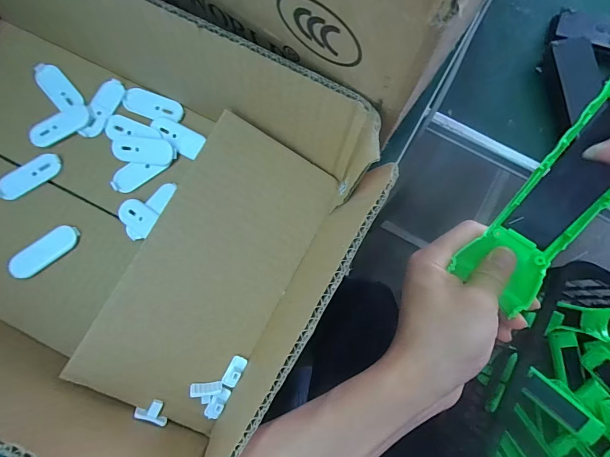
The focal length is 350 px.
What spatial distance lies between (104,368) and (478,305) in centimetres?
22.7

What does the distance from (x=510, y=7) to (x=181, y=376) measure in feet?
1.364

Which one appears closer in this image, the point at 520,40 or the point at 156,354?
the point at 156,354

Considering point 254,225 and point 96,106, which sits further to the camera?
point 96,106

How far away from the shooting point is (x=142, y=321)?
221 mm

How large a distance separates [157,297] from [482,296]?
199 millimetres

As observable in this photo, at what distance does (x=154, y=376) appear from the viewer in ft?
0.727

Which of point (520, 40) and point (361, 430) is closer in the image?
point (361, 430)

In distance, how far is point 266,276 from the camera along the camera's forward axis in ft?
0.796

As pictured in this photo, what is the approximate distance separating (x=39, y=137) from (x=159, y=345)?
18.7 centimetres

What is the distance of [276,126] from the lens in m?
0.245

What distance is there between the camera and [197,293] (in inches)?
9.05

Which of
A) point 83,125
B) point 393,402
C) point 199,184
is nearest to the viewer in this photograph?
point 393,402

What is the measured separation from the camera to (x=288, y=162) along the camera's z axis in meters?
0.248

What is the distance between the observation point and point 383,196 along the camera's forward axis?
17.8cm

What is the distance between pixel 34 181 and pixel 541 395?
713 mm

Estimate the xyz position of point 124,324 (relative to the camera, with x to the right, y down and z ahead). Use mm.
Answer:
(-112, 60, 217)

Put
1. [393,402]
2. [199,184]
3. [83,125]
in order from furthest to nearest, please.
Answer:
1. [83,125]
2. [199,184]
3. [393,402]

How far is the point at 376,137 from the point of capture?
18.1 cm

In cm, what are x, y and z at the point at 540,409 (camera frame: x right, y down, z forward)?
(37.8, 29.1, 56.2)

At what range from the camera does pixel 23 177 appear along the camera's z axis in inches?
10.42

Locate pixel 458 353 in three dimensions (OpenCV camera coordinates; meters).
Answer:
(0.088, 0.071, 0.200)

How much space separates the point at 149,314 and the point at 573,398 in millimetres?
633
